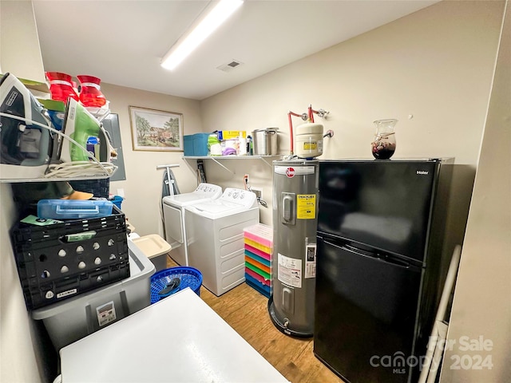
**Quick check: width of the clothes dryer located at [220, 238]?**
1.8 ft

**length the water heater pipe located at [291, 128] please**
1.2 ft

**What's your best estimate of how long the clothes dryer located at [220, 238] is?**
3.4 ft

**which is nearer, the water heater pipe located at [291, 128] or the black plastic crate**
the black plastic crate

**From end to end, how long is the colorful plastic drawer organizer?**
2.2 ft

